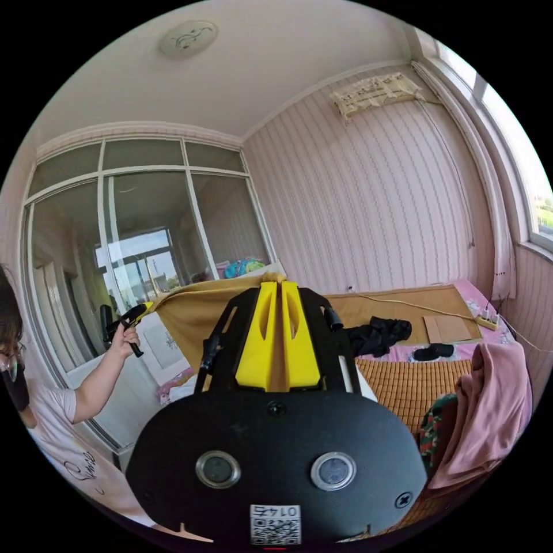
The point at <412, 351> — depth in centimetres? 63 centimeters.
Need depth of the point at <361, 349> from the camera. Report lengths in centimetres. 81 centimeters.
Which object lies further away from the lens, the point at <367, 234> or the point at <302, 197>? The point at <302, 197>.
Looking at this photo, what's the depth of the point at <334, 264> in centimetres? 183 centimeters.
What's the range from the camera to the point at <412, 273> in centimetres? 133 centimeters.
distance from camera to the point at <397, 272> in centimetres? 143 centimeters.
